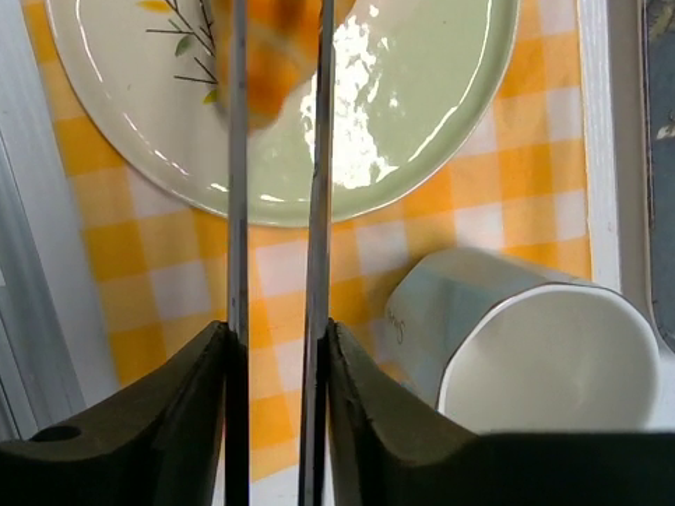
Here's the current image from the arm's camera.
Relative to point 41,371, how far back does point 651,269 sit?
45 mm.
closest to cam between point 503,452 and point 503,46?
Point 503,452.
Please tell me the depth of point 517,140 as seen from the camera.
283 mm.
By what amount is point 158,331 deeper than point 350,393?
171 mm.
